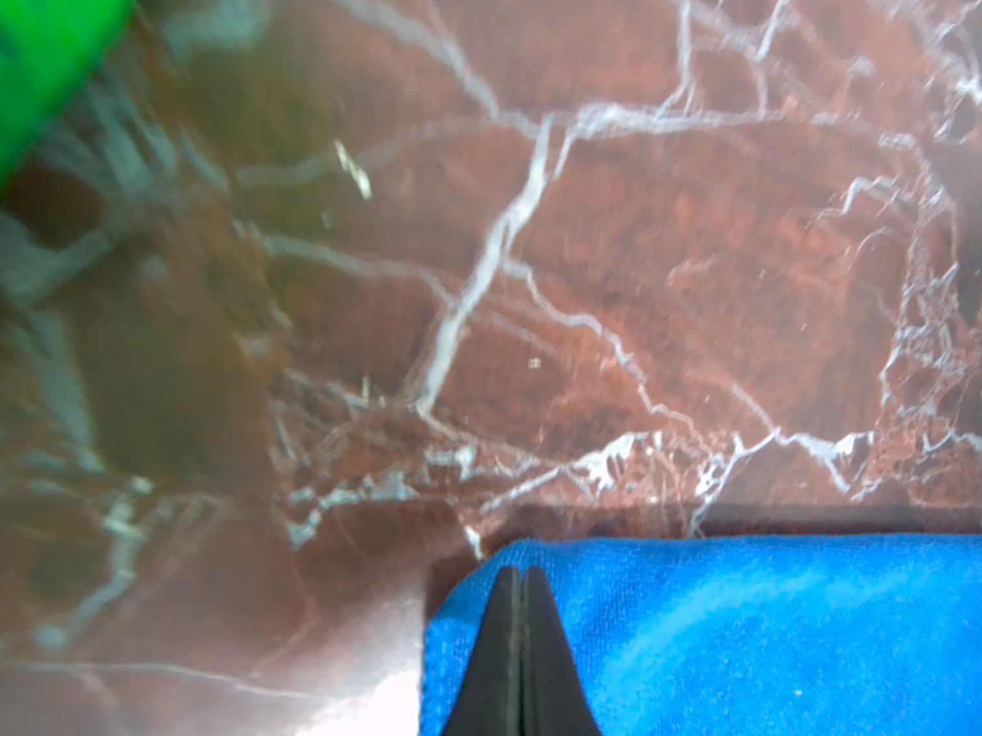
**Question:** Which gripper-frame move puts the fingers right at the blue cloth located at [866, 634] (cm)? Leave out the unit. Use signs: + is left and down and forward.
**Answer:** (-11.8, 6.3, 3.0)

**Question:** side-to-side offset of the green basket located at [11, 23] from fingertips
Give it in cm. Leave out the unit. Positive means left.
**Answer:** 7.7

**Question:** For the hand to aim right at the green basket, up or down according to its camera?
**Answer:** up

